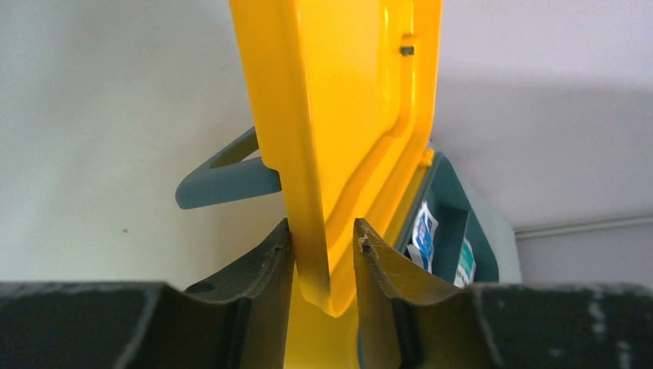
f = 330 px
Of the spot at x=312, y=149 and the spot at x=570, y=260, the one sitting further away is the spot at x=570, y=260.
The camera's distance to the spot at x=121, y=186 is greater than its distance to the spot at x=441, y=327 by 0.169 m.
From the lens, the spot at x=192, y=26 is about 0.288 m away.
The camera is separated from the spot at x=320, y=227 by 0.121 m.
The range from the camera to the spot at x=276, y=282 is 0.101 m.
